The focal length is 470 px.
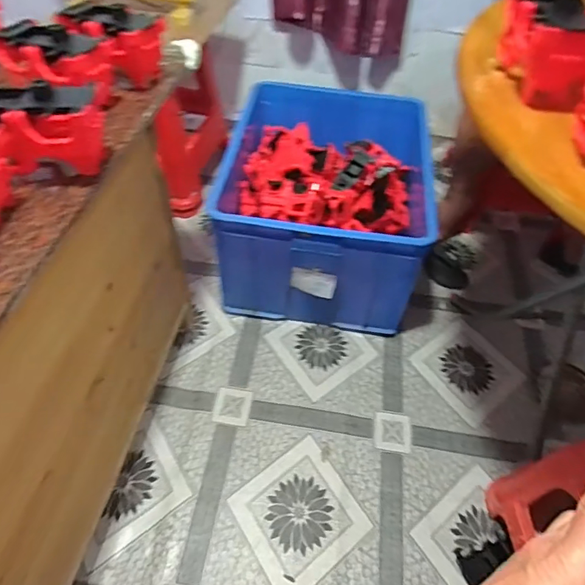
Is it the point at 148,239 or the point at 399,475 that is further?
the point at 399,475

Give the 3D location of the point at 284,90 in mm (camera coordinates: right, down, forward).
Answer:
(-23, -573, 1334)

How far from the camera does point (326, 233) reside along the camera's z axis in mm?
1017

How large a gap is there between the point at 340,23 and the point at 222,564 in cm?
140.1

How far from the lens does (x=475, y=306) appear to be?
124.7cm

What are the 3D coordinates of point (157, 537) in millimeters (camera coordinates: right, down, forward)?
(-253, 460, 880)

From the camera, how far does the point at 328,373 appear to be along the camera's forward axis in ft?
3.709

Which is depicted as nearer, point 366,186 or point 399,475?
point 399,475

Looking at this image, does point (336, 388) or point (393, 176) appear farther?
point (393, 176)

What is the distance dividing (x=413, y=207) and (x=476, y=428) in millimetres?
550

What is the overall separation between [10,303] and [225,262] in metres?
0.674

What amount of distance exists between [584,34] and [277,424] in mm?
860

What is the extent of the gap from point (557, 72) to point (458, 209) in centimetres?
87.2

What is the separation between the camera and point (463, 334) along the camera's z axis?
4.015 feet

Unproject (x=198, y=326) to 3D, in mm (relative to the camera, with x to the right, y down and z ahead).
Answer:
(-241, 88, 1202)

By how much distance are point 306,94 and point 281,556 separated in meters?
1.170

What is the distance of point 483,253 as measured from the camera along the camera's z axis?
1368 millimetres

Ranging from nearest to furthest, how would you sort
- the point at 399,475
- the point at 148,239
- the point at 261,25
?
the point at 148,239 → the point at 399,475 → the point at 261,25

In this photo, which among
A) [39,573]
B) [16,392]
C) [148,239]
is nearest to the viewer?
[16,392]

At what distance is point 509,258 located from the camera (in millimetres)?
1446

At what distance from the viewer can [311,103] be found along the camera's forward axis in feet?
4.481

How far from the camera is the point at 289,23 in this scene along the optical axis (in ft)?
4.827

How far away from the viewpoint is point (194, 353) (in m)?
1.151
